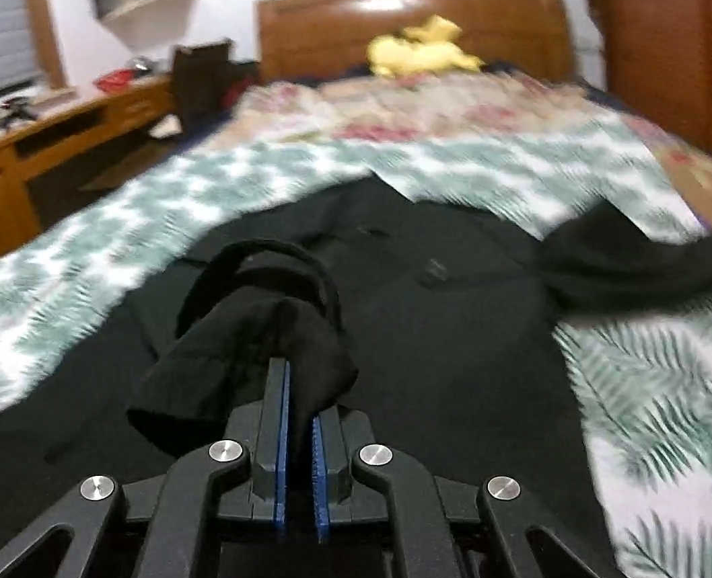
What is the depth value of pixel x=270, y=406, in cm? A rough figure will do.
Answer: 9
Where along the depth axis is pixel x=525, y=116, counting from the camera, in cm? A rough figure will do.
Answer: 99
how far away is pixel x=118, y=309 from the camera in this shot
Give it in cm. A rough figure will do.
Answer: 40
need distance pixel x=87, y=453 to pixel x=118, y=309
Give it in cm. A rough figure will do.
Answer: 21
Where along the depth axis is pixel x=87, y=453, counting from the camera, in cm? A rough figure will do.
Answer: 24
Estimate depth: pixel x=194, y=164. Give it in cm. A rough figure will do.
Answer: 95
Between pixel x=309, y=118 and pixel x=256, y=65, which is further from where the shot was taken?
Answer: pixel x=256, y=65
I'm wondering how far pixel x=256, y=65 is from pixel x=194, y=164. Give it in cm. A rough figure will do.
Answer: 107
